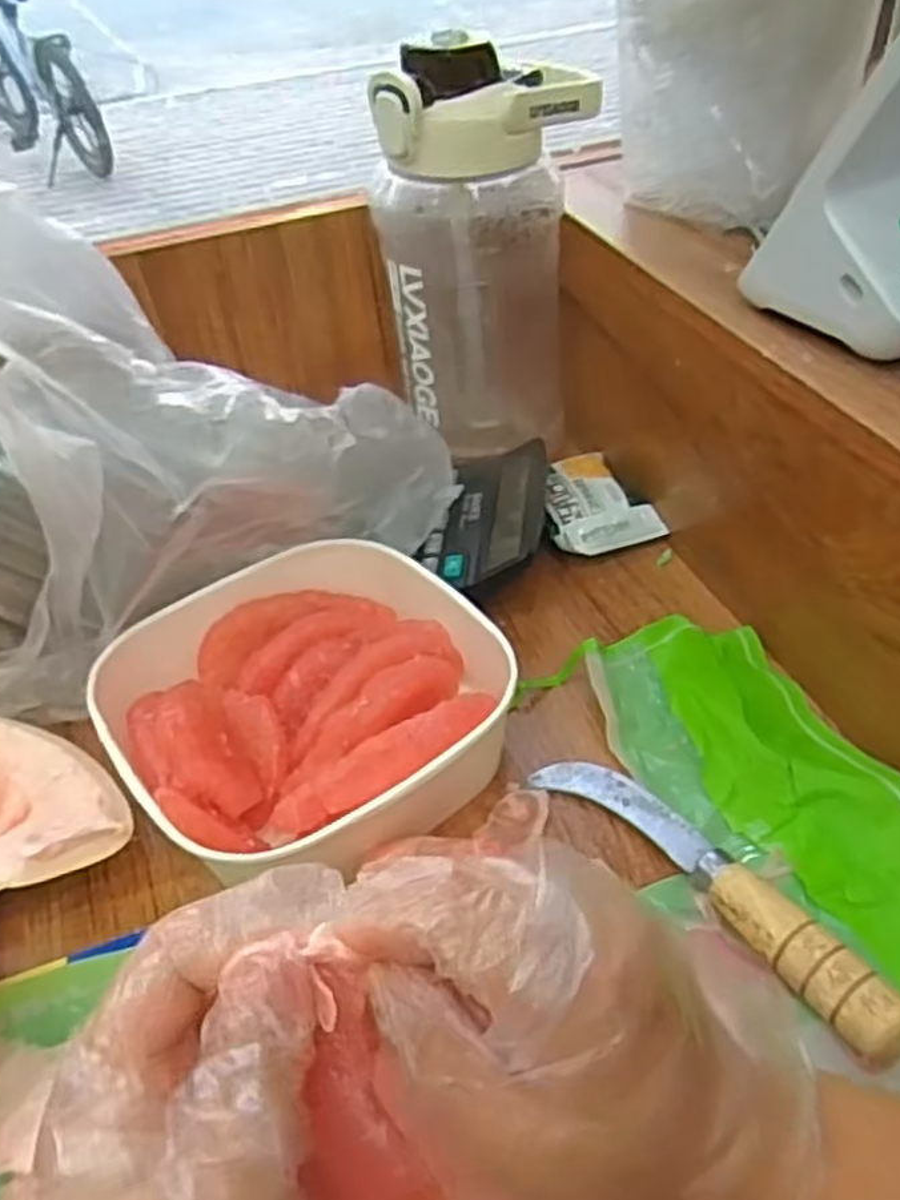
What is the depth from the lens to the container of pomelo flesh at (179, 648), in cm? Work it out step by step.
Edge pixels: (133, 801), (491, 620)
Real size parallel to the image plane: about 18.6 cm
Size in the image = sqrt((491 - 133)^2 + (801 - 620)^2) = 401 px
Focal length: about 920 px
Distance from the camera = focal length * real size / size in the image = 920 * 18.6 / 401 = 42.7 cm
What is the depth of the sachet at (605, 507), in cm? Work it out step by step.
Edge pixels: (547, 527), (668, 528)
Real size parallel to the image plane: about 7.1 cm
Size in the image = sqrt((668 - 547)^2 + (528 - 527)^2) = 121 px
Distance from the camera = focal length * real size / size in the image = 920 * 7.1 / 121 = 54.0 cm
